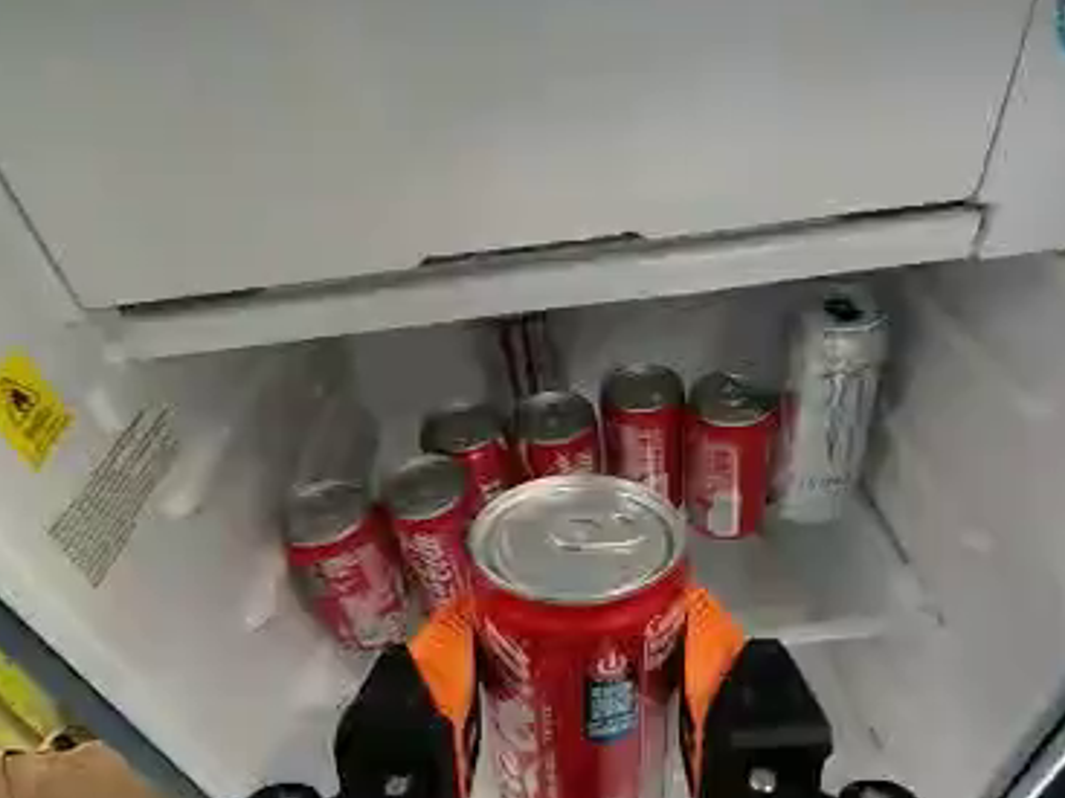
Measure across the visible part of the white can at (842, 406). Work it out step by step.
Actual size ≈ 5.1 cm
Edges: (787, 398), (873, 411)
Size in pixels = sqrt((873 - 787)^2 + (411 - 398)^2) = 87 px
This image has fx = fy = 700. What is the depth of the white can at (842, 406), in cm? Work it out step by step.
Distance from the camera = focal length * actual size / size in pixels = 700 * 5.1 / 87 = 41.0 cm
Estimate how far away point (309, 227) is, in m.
0.230
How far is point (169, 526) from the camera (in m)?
0.302
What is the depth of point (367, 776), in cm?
12.5
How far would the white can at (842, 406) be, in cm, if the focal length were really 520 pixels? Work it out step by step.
Distance from the camera = focal length * actual size / size in pixels = 520 * 5.1 / 87 = 30.5 cm
